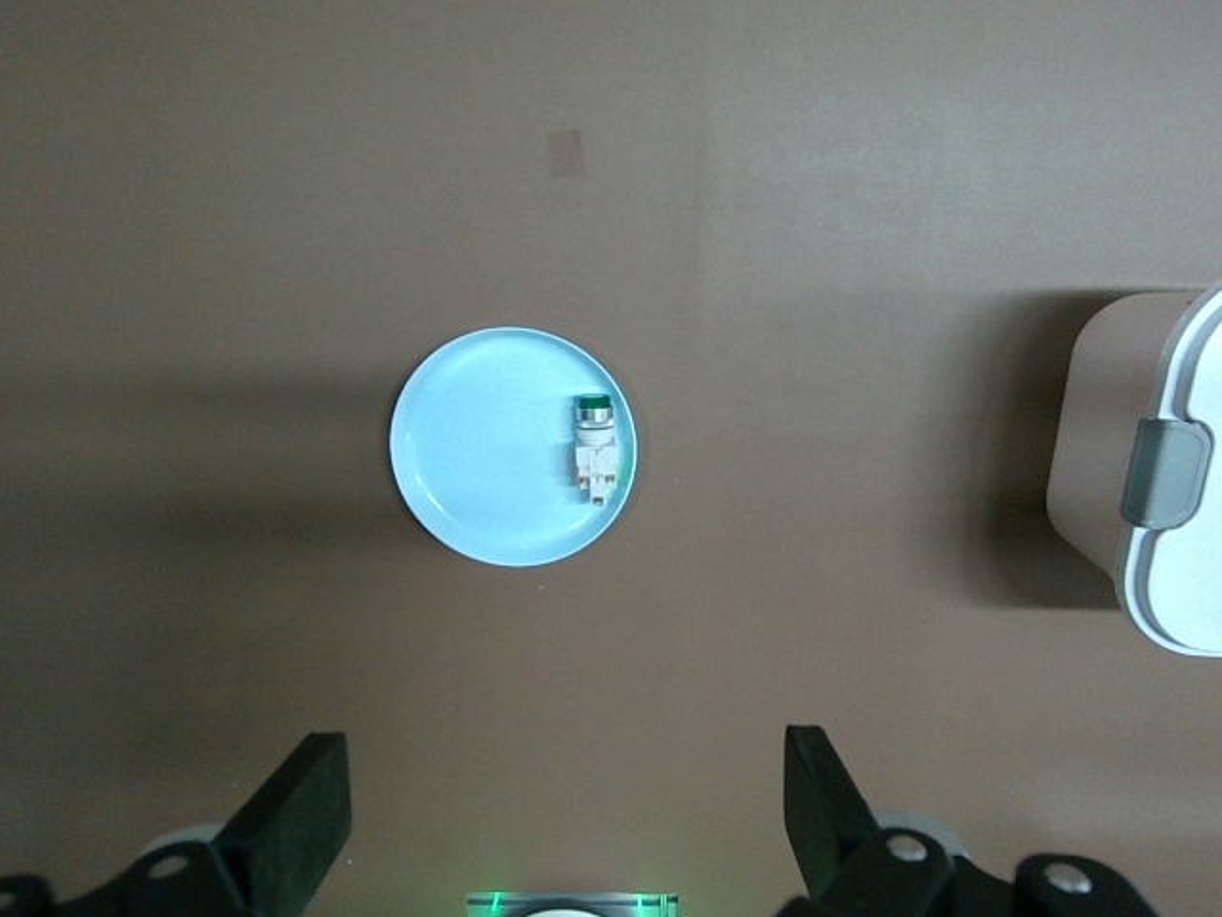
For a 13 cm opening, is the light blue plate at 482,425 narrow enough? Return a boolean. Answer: false
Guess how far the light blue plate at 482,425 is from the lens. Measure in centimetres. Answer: 56.6 cm
